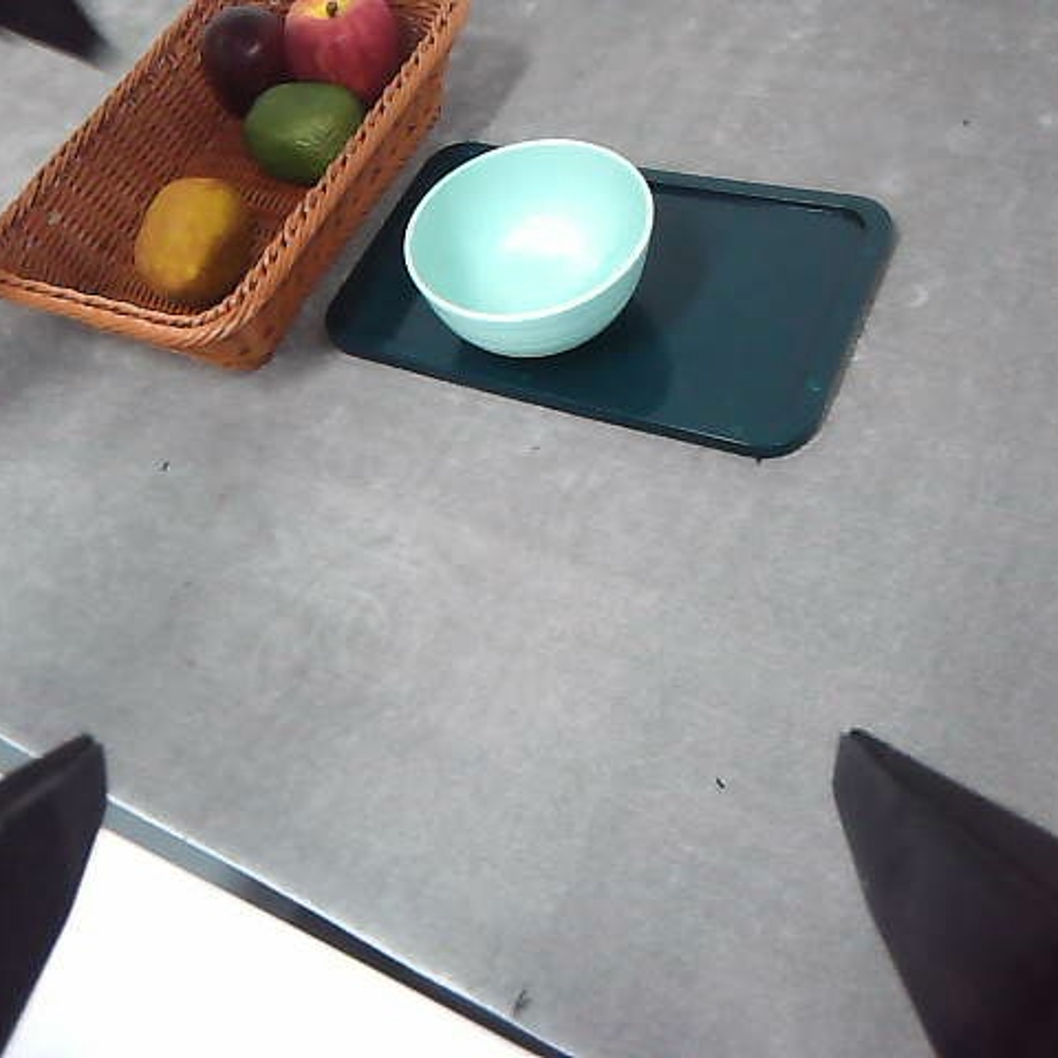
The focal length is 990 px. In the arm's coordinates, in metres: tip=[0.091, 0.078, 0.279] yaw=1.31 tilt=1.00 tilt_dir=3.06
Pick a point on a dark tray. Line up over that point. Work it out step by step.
Dark tray: at (761, 329)
Where the gripper would land: (676, 1051)
Gap right in the picture: about 0.077 m
Gap up in the picture: about 0.306 m
Picture right, in the arm's axes = (cos(yaw), sin(yaw)) = (cos(1.31), sin(1.31)) = (0.258, 0.966)
Picture up, in the arm's axes = (-sin(yaw), cos(yaw)) = (-0.966, 0.258)
Move = gap right * picture right + gap up * picture up = 0.077 * (0.258, 0.966) + 0.306 * (-0.966, 0.258) = (-0.276, 0.153) m
New position = tip + move = (0.091, 0.078) + (-0.276, 0.153) = (-0.185, 0.231) m
Length of the move = sqrt((-0.276)^2 + 0.153^2) = 0.316 m
Already lined up (within 0.02 m)? 0.316 >= 0.02, so no
